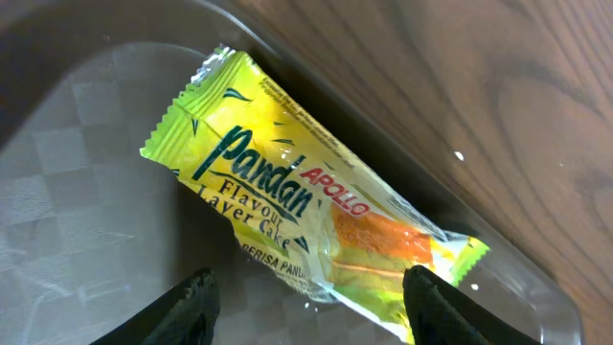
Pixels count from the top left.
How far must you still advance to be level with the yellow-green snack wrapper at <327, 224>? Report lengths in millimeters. 29
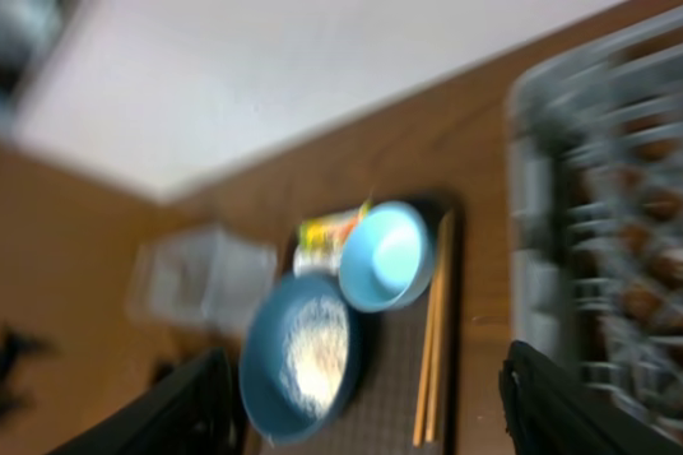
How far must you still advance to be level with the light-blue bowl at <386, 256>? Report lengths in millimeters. 386
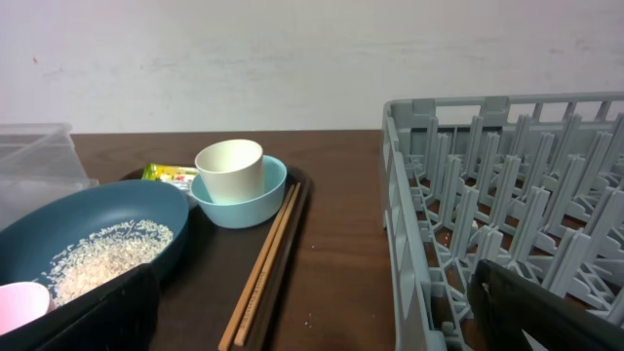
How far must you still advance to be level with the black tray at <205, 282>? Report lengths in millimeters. 168
